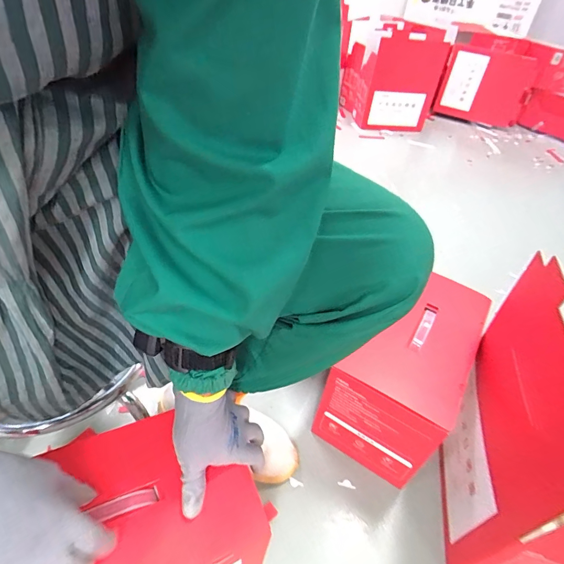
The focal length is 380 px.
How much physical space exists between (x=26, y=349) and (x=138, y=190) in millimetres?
198

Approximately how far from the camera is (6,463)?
311 millimetres

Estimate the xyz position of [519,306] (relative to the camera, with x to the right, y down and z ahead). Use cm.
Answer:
(34.3, 3.5, 54.8)

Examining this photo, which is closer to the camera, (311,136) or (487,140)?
(311,136)

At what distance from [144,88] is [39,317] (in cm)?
22.9

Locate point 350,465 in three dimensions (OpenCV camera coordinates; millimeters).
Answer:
(117, 312, 644)

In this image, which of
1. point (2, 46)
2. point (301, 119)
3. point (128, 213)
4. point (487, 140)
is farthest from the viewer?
point (487, 140)

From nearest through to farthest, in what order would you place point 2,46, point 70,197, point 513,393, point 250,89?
point 2,46, point 250,89, point 70,197, point 513,393

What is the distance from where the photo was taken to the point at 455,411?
0.507m

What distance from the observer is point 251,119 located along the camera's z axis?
0.237 meters

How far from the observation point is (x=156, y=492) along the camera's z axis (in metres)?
0.405

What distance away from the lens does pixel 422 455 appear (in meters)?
0.544

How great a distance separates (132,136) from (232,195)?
0.086m

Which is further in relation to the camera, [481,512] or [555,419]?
[481,512]

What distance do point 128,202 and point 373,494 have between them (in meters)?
0.582

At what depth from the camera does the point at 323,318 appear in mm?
349

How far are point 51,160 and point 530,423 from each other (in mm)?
538

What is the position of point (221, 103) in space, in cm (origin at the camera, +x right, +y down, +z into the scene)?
(-3.5, -10.4, 22.1)

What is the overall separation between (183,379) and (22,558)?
0.579ft

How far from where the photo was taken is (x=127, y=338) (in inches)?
19.51

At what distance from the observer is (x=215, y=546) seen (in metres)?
0.372

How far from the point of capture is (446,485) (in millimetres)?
596

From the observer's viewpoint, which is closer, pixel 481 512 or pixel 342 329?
pixel 342 329
